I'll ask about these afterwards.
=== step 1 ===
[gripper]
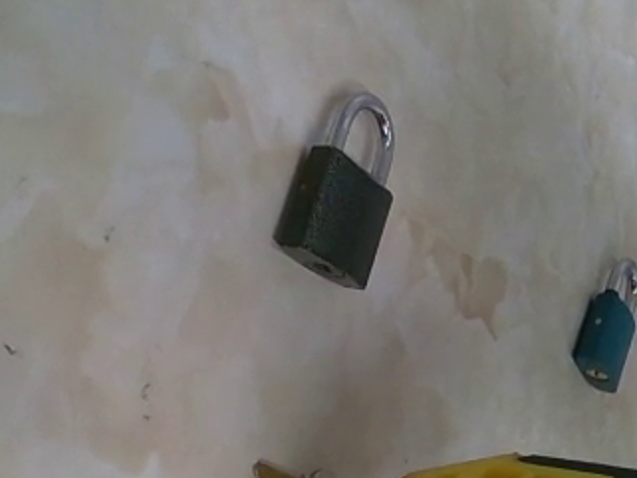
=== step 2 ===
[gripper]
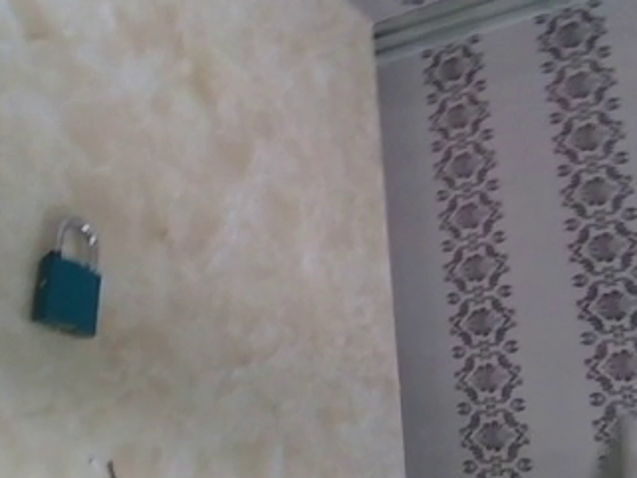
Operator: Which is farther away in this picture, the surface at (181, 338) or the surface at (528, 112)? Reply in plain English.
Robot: Of the two, the surface at (181, 338) and the surface at (528, 112), the farther is the surface at (528, 112).
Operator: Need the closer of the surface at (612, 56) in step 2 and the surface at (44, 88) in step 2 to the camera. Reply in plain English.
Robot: In the comparison between the surface at (612, 56) in step 2 and the surface at (44, 88) in step 2, the closer to the camera is the surface at (44, 88) in step 2.
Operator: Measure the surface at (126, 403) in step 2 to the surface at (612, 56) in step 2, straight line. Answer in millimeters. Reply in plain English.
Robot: The actual distance between the surface at (126, 403) in step 2 and the surface at (612, 56) in step 2 is close to 651 millimetres.
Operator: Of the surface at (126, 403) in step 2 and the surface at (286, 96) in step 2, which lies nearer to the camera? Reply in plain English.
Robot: Measured from the camera, the closer of the surface at (126, 403) in step 2 and the surface at (286, 96) in step 2 is the surface at (126, 403) in step 2.
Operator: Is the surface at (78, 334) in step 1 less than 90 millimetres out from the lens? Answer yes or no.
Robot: no
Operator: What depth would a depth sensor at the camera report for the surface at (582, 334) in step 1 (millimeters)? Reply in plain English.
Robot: The camera is separated from the surface at (582, 334) in step 1 by 372 millimetres.
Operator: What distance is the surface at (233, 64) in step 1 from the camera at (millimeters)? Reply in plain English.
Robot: The distance from the camera to the surface at (233, 64) in step 1 is 184 millimetres.
